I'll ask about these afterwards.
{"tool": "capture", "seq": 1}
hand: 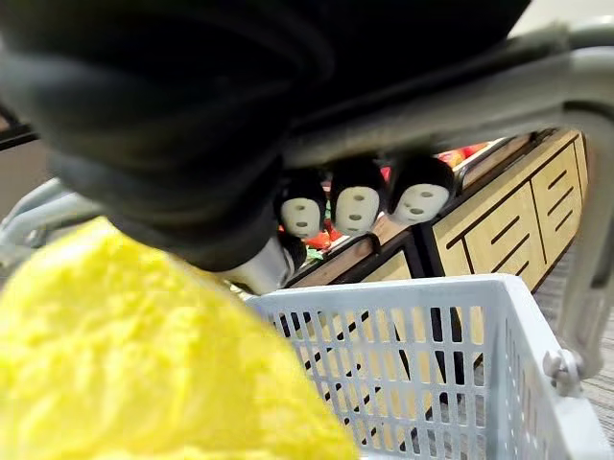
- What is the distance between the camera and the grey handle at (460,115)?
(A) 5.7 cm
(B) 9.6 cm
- A
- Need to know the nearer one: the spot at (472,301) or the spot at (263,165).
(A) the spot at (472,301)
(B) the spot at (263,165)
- B
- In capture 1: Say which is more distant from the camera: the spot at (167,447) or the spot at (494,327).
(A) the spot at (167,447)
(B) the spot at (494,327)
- B
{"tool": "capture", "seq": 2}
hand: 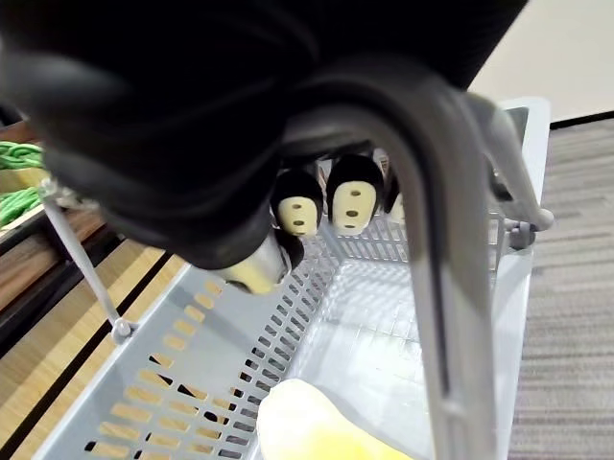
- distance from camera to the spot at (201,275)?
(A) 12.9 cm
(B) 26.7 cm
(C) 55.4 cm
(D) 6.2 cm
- B
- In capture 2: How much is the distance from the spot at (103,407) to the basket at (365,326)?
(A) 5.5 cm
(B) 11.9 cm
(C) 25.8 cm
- C
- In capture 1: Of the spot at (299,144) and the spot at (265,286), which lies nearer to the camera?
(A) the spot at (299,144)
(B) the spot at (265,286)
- A
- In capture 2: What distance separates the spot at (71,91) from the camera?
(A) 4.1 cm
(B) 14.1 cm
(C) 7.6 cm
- A
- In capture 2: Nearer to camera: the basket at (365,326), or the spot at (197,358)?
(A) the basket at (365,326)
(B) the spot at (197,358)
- B
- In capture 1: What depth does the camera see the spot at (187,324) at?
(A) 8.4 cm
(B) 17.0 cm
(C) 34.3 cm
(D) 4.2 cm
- A
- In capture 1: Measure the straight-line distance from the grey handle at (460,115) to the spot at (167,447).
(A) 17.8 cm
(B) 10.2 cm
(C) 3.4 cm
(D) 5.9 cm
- B
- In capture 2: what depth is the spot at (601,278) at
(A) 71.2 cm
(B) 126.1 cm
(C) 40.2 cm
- A
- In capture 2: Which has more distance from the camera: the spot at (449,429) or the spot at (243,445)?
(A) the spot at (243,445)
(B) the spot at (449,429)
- A
